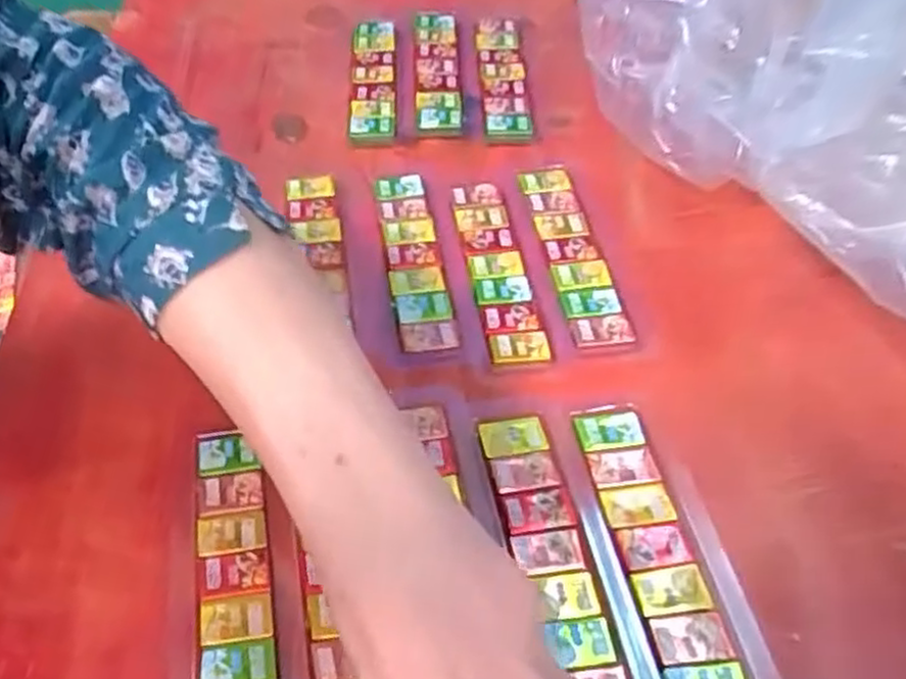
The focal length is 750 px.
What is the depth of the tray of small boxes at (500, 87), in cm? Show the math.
Endpoints: (496, 18), (510, 142)
Actual size ~ 7.5 cm
Size in the image = sqrt((510 - 496)**2 + (142 - 18)**2) = 125 px
Depth = focal length * actual size / size in the image = 750 * 7.5 / 125 = 45.0 cm
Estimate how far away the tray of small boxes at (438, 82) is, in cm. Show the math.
Endpoints: (436, 12), (440, 136)
Actual size ~ 7.5 cm
Size in the image = sqrt((440 - 436)**2 + (136 - 12)**2) = 124 px
Depth = focal length * actual size / size in the image = 750 * 7.5 / 124 = 45.4 cm
